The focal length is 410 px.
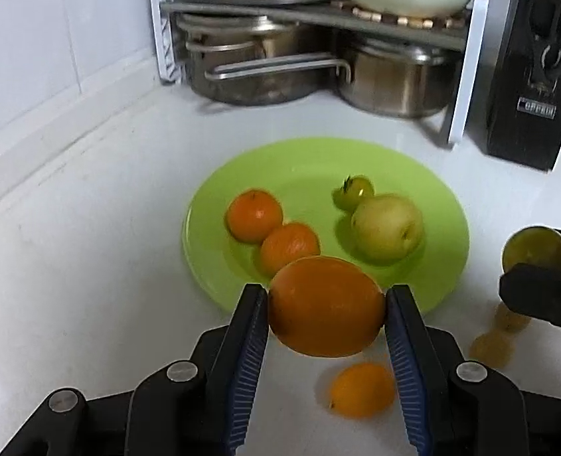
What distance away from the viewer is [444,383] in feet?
0.251

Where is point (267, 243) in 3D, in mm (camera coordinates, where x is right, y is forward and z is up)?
(-9, 275, -11)

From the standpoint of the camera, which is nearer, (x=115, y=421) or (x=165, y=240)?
(x=115, y=421)

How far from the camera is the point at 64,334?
263 mm

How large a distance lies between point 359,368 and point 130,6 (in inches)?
19.58

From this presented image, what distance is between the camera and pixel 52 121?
0.410 m

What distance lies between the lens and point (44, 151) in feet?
1.351

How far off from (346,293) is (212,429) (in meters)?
0.057

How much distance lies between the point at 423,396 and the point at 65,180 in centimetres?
42.1

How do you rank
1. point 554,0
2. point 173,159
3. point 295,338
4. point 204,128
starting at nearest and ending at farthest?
1. point 295,338
2. point 554,0
3. point 173,159
4. point 204,128

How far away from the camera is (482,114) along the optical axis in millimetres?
472

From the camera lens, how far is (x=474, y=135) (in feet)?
1.420

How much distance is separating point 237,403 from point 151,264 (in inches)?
9.77

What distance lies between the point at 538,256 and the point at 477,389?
0.082 metres

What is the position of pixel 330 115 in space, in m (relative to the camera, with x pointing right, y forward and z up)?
(0.059, 0.473, 0.135)

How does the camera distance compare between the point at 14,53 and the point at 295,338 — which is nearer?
the point at 295,338

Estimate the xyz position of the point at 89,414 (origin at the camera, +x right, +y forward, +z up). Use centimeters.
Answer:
(-4.2, 7.4, -4.0)

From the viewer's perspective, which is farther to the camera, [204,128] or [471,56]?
[204,128]

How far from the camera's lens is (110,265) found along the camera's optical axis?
1.021 feet

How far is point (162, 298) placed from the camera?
0.945 feet

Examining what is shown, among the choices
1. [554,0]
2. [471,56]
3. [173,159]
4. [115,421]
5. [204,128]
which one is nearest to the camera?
[115,421]

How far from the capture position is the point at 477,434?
0.198ft

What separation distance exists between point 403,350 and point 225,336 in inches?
1.76
